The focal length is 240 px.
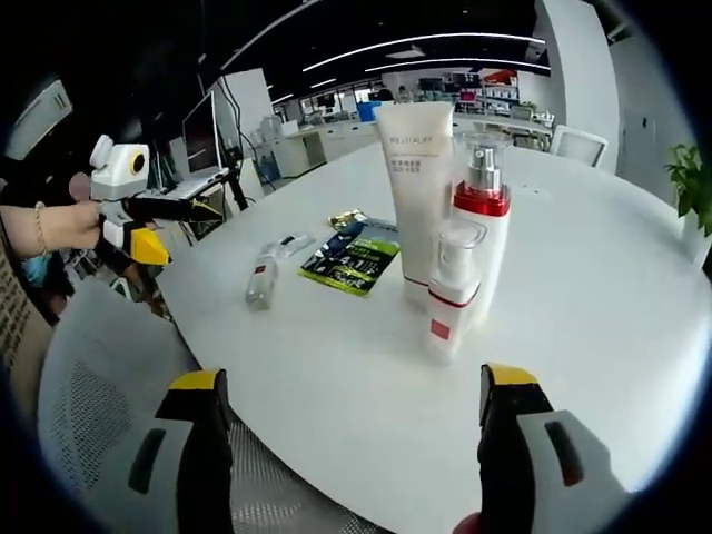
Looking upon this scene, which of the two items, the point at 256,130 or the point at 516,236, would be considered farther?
the point at 256,130

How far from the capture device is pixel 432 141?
0.443 ft

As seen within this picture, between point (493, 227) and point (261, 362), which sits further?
point (261, 362)

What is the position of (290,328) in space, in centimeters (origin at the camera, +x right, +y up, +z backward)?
(-6.8, -6.8, -24.2)

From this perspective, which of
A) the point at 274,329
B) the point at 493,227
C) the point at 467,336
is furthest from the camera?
the point at 274,329

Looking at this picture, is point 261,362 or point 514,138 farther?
point 514,138

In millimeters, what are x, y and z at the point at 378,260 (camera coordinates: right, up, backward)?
(32, 7, -300)

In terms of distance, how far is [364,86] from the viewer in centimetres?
425.6

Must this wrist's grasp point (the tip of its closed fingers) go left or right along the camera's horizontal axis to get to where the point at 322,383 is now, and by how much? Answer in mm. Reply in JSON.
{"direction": "left", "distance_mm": 39}

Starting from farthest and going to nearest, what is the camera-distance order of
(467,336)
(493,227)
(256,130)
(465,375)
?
(256,130)
(467,336)
(465,375)
(493,227)

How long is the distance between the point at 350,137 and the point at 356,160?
2.118 metres

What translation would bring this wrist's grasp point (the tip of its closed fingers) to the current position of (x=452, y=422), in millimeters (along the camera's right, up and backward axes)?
(62, -60, -7)

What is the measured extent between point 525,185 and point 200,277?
720 mm

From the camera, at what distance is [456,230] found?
0.117m

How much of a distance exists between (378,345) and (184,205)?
0.978ft

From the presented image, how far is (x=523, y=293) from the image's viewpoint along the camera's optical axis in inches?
8.13

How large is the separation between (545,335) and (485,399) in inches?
6.07

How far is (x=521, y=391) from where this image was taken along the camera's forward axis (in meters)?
0.064

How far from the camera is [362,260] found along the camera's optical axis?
1.008ft

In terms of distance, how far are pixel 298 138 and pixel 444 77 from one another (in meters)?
3.404

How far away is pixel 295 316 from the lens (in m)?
0.255

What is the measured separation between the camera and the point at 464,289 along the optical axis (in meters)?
0.120

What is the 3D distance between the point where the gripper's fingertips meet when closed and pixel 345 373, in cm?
7.4

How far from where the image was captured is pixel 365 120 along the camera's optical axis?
241.7 centimetres

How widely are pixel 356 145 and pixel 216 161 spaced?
2367 millimetres

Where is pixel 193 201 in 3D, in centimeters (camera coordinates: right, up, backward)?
(-22.1, 8.9, -25.9)

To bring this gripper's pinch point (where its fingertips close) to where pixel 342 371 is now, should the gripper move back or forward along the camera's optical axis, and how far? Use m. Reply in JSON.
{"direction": "forward", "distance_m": 0.064}
